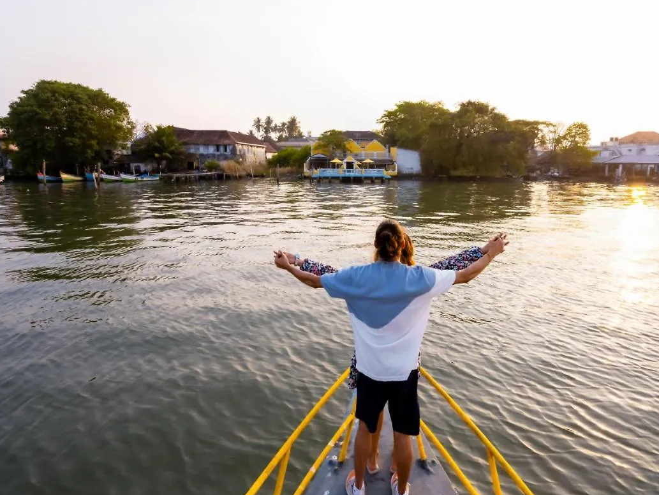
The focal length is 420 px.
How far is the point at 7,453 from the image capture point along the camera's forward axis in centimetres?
563

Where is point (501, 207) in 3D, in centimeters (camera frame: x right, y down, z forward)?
(1346, -314, 3230)

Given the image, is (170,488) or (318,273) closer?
(318,273)

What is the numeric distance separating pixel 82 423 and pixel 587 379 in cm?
785

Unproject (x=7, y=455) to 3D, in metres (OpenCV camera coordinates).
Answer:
(-4.05, 2.61, 5.60)

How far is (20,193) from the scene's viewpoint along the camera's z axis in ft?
138

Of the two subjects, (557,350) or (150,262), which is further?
(150,262)

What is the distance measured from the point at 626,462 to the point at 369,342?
446cm

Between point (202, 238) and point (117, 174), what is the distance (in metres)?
54.3

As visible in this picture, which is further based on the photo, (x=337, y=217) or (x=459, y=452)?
(x=337, y=217)

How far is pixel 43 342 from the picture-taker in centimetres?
880

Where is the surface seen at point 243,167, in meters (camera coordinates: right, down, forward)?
(-14.80, -13.95, 74.12)

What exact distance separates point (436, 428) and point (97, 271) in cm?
1227

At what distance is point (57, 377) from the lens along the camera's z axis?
744 cm

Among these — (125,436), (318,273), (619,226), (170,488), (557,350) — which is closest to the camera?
(318,273)

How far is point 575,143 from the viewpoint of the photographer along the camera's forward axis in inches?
2778

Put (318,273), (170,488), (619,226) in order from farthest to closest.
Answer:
(619,226) > (170,488) > (318,273)

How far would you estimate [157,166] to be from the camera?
7060 cm

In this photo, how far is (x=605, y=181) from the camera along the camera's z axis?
68242 mm

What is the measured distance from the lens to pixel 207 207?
1304 inches

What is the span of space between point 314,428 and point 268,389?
4.18 ft

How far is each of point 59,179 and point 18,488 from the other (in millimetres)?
64315

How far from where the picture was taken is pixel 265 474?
10.4 feet
